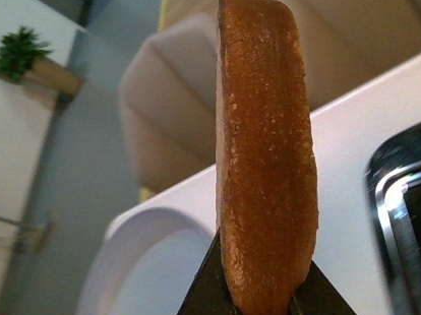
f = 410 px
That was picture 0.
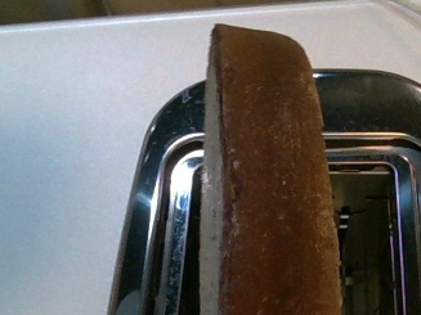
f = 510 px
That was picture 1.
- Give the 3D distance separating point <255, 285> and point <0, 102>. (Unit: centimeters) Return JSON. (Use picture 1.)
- {"result_cm": 54}
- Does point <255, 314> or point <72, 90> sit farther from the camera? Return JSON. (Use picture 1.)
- {"result": "point <72, 90>"}
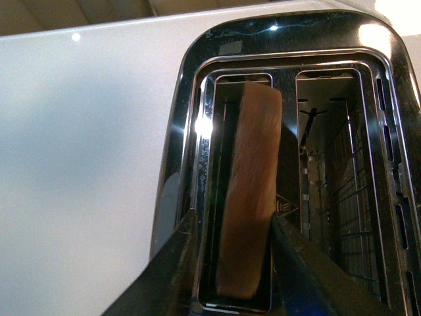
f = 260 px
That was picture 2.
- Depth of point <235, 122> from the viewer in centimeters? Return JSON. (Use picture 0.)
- {"result_cm": 8}
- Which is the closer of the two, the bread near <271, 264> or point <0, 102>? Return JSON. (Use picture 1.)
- {"result": "bread near <271, 264>"}
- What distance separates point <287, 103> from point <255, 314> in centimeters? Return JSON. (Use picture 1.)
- {"result_cm": 4}
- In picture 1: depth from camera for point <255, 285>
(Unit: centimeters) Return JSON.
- {"result_cm": 7}
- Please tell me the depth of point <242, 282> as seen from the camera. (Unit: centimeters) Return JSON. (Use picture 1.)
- {"result_cm": 7}
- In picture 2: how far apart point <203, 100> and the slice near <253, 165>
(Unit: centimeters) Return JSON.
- {"result_cm": 8}
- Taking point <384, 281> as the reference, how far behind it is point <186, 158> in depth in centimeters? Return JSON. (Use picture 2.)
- {"result_cm": 4}
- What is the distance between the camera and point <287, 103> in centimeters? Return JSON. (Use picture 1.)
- {"result_cm": 9}
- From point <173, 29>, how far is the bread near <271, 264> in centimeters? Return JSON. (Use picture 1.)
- {"result_cm": 52}
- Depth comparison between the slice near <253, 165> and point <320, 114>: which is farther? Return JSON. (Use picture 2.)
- {"result": "point <320, 114>"}
